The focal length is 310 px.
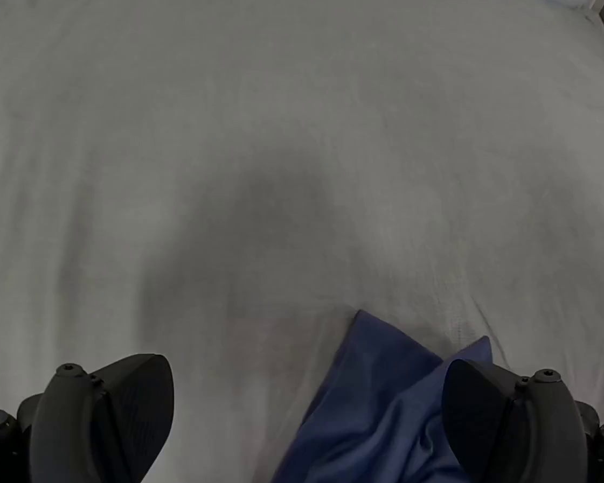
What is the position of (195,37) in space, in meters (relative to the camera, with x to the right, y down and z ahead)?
(-0.101, -0.187, 0.232)

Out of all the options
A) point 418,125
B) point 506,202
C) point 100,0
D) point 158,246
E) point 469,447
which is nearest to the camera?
point 469,447

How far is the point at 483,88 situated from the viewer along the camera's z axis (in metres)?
0.23

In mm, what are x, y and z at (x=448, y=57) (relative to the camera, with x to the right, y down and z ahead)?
(144, -179, 242)

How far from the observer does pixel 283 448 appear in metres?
0.12

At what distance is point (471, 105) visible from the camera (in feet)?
0.70

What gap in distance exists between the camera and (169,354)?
0.13 m

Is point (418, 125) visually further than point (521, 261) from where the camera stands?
Yes

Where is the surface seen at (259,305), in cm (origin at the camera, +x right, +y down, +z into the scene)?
(-2.0, 3.1, 14.5)

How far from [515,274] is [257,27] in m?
0.30

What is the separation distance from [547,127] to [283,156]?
25.2 cm

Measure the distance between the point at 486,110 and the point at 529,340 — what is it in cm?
18.7

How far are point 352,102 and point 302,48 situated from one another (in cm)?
8.0

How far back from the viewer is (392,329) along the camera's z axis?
0.462 feet

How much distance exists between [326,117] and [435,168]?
0.08m

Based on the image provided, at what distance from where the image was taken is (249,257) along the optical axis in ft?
0.51

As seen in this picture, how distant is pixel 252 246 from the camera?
0.16m

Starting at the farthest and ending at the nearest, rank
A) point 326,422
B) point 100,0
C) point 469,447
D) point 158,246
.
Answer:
point 100,0 → point 158,246 → point 326,422 → point 469,447

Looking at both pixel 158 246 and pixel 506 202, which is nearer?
pixel 158 246

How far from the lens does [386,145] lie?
0.19m

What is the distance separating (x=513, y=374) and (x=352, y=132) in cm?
16.6

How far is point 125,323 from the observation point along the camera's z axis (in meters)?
0.14
